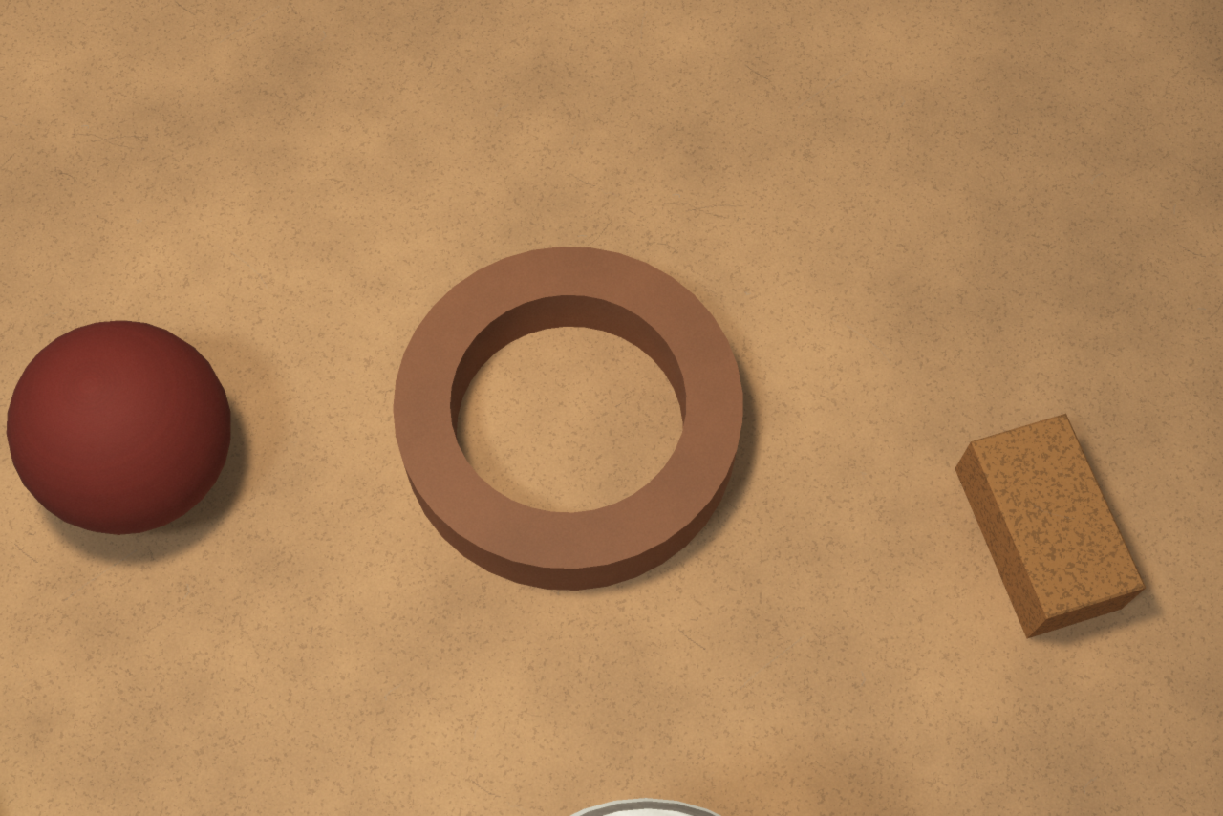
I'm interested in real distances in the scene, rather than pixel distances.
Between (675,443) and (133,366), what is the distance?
0.17 meters

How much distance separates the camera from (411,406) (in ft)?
1.63

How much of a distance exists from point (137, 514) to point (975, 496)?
263mm

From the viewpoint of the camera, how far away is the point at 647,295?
0.51 meters

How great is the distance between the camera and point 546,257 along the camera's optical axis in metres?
0.52

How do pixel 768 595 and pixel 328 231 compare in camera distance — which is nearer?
pixel 768 595

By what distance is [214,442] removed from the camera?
0.47m

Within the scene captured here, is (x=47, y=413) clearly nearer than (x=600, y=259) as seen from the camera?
Yes

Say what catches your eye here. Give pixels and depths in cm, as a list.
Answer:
- ball [118,427]: 45.0 cm

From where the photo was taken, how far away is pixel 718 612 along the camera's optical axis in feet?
1.62

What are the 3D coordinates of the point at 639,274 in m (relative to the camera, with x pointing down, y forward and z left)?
(-0.044, 0.515, -0.009)

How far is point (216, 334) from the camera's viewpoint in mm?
532

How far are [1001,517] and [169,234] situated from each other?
0.30m

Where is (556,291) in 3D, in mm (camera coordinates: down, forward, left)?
(-38, 512, 18)

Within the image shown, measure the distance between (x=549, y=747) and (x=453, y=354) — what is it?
0.423 ft

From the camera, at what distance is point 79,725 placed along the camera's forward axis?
0.48 meters

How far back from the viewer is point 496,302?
0.51 metres
